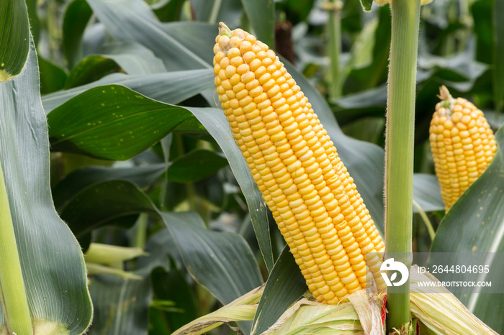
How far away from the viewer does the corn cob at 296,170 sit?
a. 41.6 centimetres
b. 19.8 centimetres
a
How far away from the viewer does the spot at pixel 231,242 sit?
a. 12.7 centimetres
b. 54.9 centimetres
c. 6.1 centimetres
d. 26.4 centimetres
b
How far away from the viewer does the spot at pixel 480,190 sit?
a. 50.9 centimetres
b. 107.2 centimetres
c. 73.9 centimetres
a
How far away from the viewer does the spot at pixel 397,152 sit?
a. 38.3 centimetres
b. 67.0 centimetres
a
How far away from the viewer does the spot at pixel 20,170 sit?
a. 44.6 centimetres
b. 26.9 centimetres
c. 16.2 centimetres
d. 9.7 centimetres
a
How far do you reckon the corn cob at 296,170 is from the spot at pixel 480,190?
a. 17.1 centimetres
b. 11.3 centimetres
a
